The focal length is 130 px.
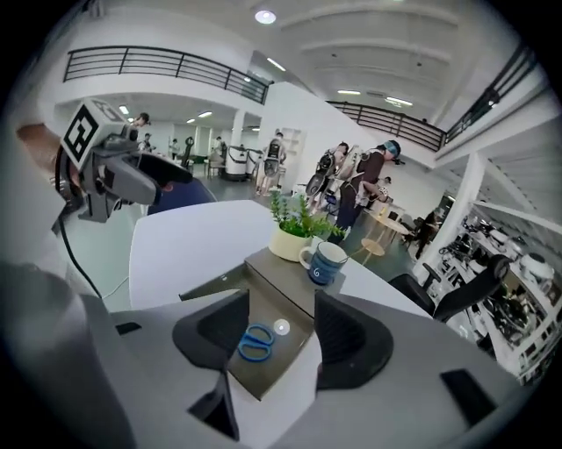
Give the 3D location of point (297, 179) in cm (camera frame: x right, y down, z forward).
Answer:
(45.1, -136.0, 375.4)

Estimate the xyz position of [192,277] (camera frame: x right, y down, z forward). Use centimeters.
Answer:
(-22.0, 12.9, 28.0)

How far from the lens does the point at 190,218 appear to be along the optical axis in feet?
1.611

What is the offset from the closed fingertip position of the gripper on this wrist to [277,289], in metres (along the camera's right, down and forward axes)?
(-0.003, 0.086, 0.164)

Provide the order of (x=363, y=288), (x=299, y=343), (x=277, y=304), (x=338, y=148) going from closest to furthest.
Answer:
(x=299, y=343) → (x=277, y=304) → (x=363, y=288) → (x=338, y=148)

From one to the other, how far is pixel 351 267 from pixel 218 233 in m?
0.521

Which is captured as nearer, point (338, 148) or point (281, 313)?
point (281, 313)

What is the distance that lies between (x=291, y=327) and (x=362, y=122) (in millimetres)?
5494

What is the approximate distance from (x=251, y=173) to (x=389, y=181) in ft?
16.138

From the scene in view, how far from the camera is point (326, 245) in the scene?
0.308 meters

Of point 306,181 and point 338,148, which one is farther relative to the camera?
point 306,181

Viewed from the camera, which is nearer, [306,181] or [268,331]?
[268,331]

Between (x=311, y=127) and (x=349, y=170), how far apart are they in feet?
8.868

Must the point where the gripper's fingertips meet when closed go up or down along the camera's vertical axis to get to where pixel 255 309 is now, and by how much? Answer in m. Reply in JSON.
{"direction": "down", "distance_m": 0.130}

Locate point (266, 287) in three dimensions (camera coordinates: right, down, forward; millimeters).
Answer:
(-35, 141, 287)

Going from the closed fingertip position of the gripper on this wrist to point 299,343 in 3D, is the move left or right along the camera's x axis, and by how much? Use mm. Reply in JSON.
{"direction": "right", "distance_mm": 41}

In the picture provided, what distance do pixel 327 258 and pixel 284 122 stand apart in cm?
446.0

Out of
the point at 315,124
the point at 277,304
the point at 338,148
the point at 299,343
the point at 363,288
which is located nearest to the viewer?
the point at 299,343

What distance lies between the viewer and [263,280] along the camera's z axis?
0.948 feet

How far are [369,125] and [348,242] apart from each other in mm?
4076

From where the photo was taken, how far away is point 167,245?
1.099ft

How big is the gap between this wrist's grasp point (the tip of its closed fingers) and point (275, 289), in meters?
0.186

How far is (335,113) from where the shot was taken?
8.231 ft

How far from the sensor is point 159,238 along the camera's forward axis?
1.140 feet

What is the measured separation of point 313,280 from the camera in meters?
0.301

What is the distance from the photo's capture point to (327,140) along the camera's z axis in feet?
9.521

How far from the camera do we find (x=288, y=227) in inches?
13.51
